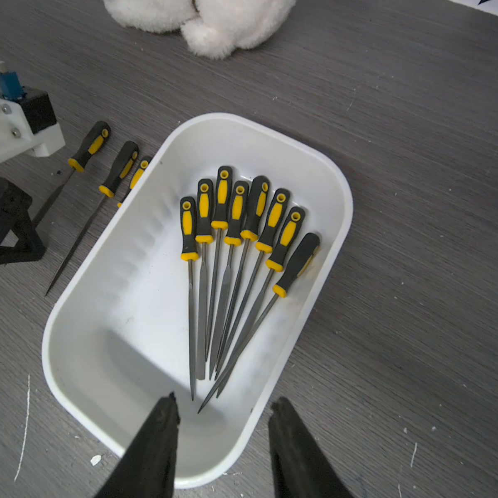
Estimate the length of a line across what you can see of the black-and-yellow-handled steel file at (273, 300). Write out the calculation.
Actual span ≈ 16.7 cm
Edges: (207, 403), (317, 234)
Span in the image = sqrt((317 - 207)^2 + (403 - 234)^2) = 202 px
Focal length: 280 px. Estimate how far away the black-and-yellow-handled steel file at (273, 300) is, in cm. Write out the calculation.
Depth = focal length * actual span / span in the image = 280 * 16.7 / 202 = 23.1 cm
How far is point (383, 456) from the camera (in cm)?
21.9
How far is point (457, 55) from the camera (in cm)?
31.2
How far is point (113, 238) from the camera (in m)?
0.23
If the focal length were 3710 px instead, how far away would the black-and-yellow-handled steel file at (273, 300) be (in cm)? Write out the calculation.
Depth = focal length * actual span / span in the image = 3710 * 16.7 / 202 = 306.7 cm
